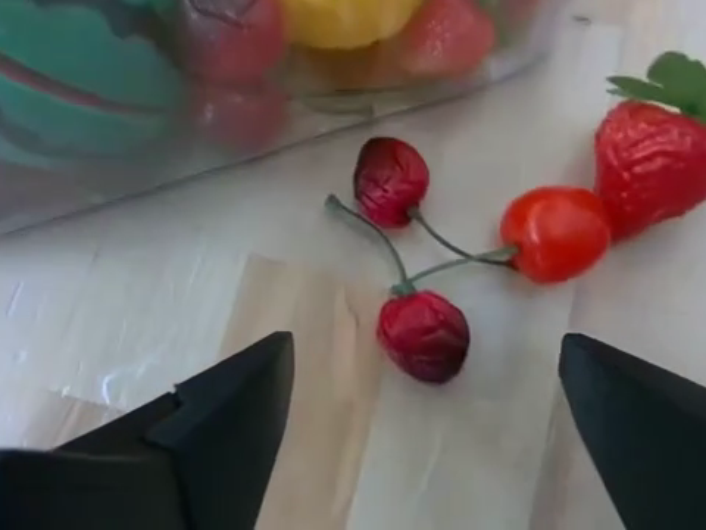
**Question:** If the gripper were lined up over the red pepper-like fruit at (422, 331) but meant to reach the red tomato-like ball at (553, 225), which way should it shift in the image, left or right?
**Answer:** right

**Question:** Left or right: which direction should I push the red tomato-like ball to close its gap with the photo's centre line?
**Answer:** left

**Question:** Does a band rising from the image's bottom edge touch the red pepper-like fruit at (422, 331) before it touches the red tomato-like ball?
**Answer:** yes

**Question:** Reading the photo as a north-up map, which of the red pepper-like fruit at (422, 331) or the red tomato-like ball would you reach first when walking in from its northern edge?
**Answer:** the red tomato-like ball

